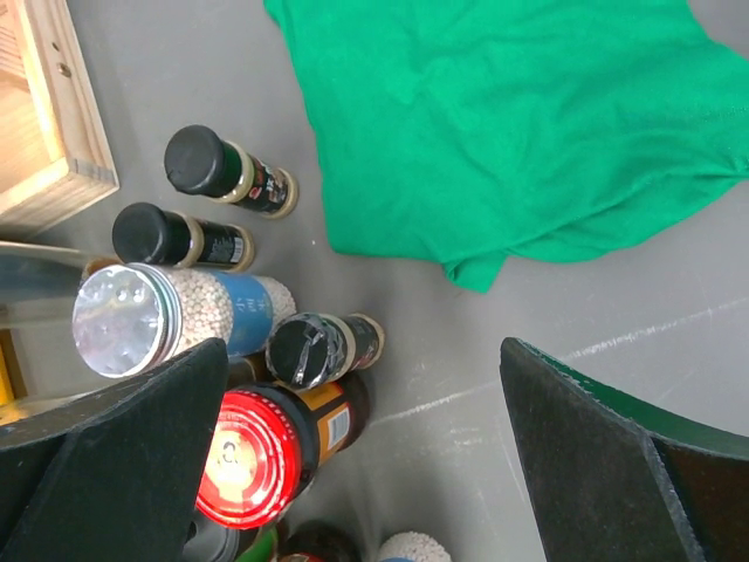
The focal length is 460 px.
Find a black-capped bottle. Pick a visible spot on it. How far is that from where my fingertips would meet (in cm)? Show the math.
Where the fingertips would meet: at (362, 347), depth ≈ 14.9 cm
Black-capped bottle: at (204, 164), depth ≈ 26.5 cm
Ahead = object depth - fingertip depth = 26.5 - 14.9 = 11.6 cm
Right of the fingertips ≈ -9.5 cm
Down from the fingertips ≈ -9.0 cm
Total distance = √(ahead² + right² + down²) = √(11.6² + (-9.5)² + (-9.0)²) = 17.5 cm
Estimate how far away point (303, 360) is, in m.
0.243
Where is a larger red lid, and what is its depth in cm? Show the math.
Location: (253, 465)
Edge pixels: (237, 527), (271, 401)
Span in pixels = √((271 - 237)² + (527 - 401)²) = 131 px
True span ≈ 6.3 cm
Distance from the camera = focal length · true span / span in pixels = 460 · 6.3 / 131 = 22.1 cm
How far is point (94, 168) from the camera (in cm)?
39.0
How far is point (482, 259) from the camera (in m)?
0.314
